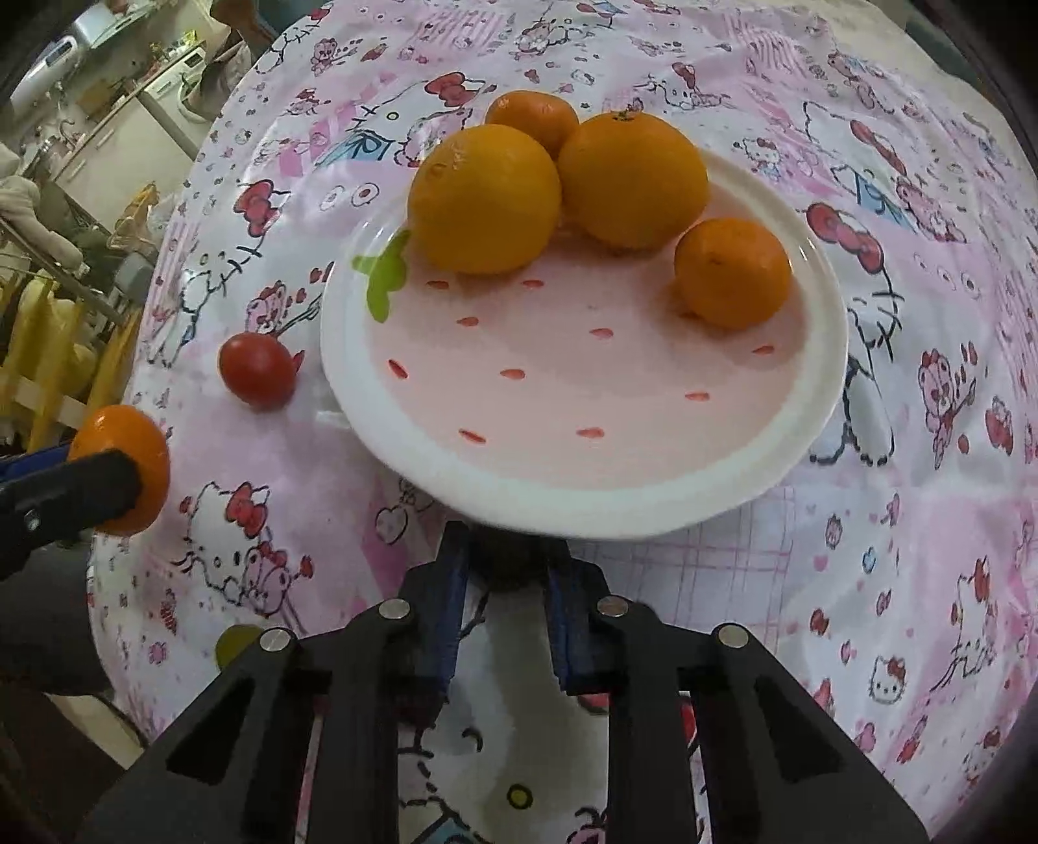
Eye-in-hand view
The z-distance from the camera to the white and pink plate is 13.5 centimeters.
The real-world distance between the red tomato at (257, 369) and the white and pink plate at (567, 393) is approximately 12.3 centimeters.
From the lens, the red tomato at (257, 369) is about 14.1 centimeters away.
